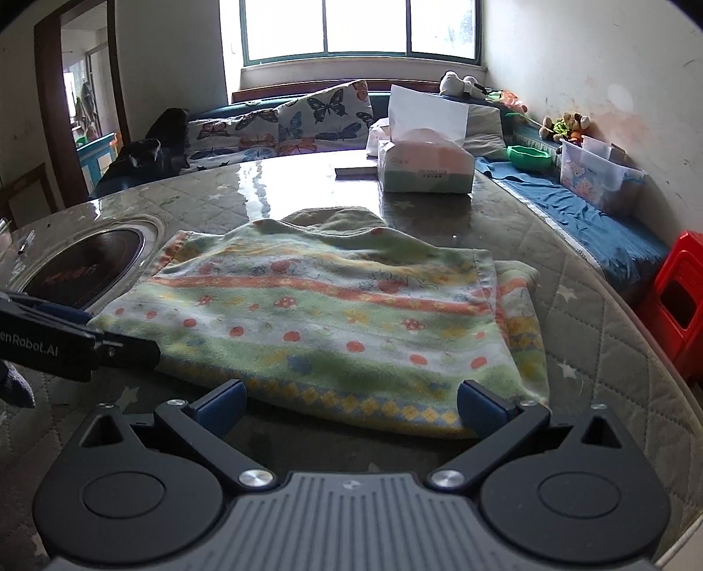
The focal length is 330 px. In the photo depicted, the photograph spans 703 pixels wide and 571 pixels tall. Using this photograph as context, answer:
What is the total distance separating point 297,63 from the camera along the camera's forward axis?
81.27 inches

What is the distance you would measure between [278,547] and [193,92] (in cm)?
236.3

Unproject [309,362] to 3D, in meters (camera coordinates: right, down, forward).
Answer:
(-0.022, 0.030, 0.166)

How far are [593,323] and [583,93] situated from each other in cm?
198.0

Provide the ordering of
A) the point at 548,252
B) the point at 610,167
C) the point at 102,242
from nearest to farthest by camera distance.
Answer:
the point at 548,252, the point at 102,242, the point at 610,167

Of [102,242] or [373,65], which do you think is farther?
[373,65]

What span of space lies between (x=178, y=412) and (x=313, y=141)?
190.5cm

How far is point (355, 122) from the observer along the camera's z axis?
1.70 m

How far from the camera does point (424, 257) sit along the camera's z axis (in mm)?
253

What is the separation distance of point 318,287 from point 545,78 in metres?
2.38

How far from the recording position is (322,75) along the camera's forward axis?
7.044 ft

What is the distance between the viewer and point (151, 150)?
1283mm

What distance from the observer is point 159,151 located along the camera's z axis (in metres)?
1.32

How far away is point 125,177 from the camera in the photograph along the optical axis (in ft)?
4.03

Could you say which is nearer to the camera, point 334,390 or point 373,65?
point 334,390

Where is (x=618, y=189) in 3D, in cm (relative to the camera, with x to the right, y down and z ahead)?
(119.8, -51.9, 103.1)

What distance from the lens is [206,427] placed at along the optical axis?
3.63 inches
